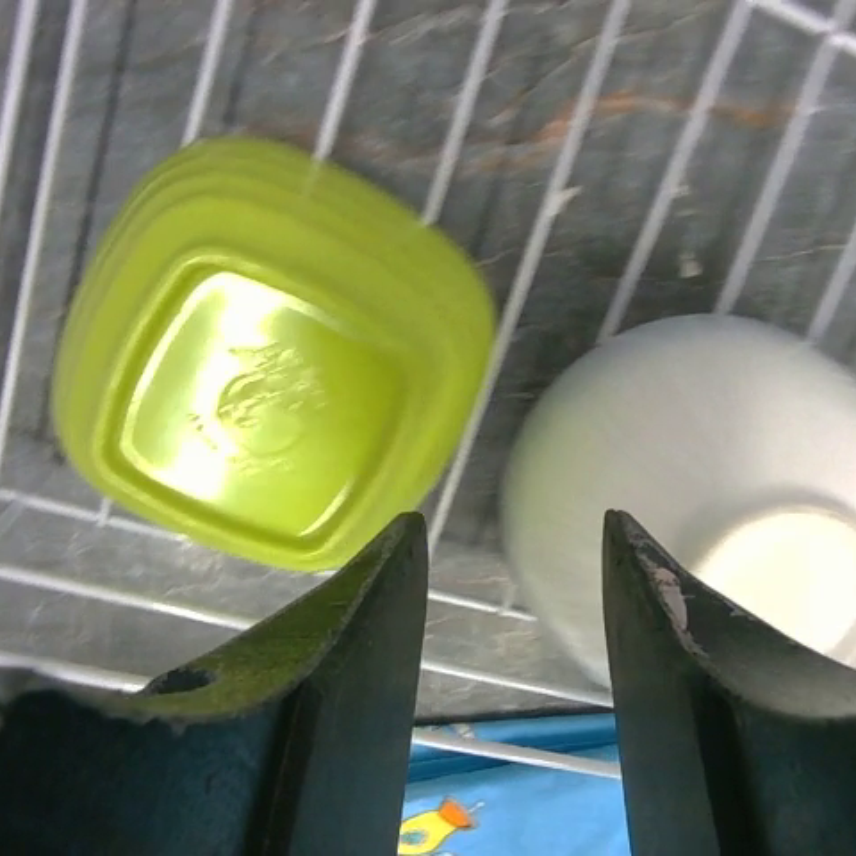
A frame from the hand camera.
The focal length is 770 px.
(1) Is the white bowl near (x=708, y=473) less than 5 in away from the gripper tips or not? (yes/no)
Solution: yes
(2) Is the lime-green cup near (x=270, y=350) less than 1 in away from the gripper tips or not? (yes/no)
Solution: no
